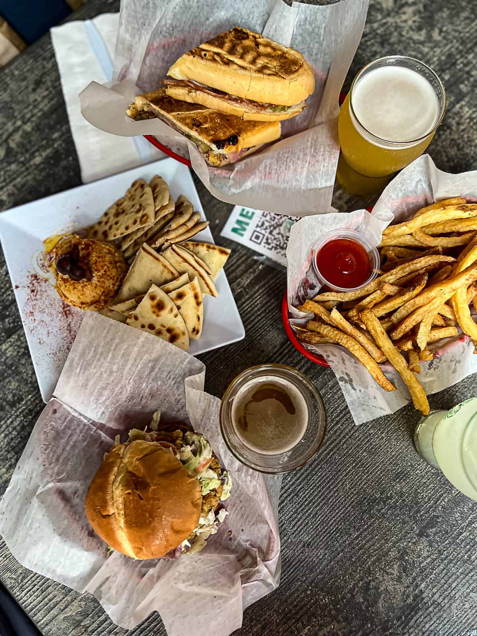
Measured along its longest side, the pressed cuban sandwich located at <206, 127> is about 13.5 cm.
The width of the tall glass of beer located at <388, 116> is 8.5 cm.
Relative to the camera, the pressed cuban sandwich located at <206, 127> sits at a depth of 56.0 cm.
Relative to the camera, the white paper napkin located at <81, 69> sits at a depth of 61.3 cm.
